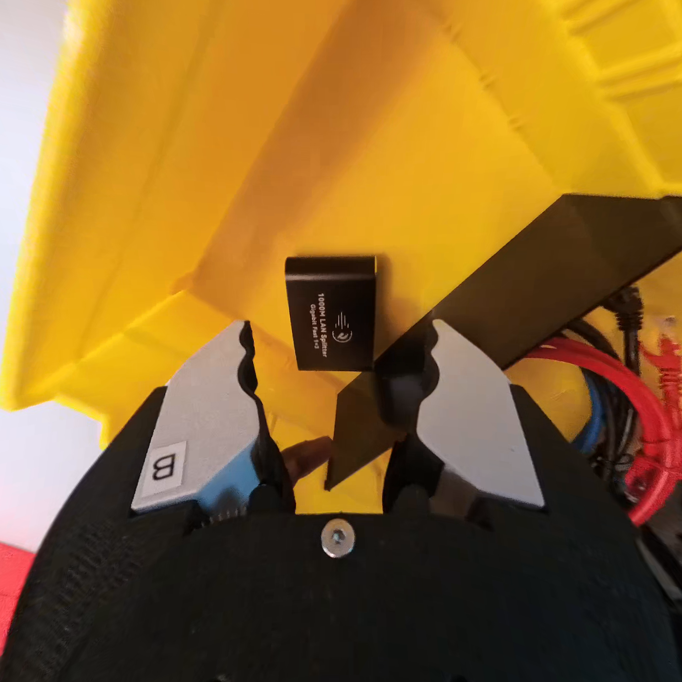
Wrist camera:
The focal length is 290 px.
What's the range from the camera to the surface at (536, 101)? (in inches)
4.5 in from the camera.
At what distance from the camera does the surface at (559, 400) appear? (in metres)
0.201 m or so.
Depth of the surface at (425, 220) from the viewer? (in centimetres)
Roughly 15.7 cm.
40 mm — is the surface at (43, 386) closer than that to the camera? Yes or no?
no
